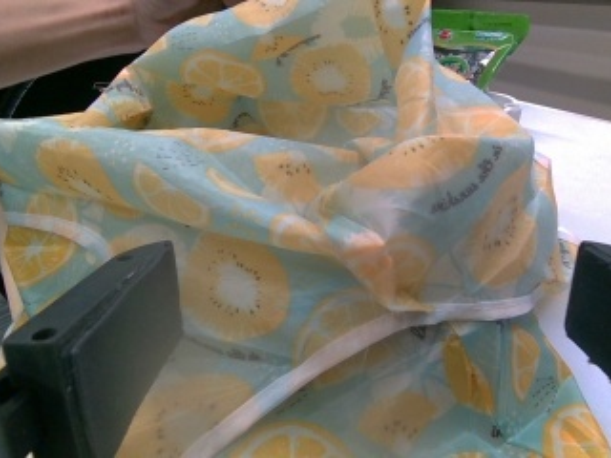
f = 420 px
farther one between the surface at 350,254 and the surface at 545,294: The surface at 545,294.
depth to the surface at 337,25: 7.6 inches.
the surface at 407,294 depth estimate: 5.7 inches.
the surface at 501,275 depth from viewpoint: 6.2 inches.
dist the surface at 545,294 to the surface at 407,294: 4.7 inches.
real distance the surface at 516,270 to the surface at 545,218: 1.3 inches.
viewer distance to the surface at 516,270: 6.3 inches.
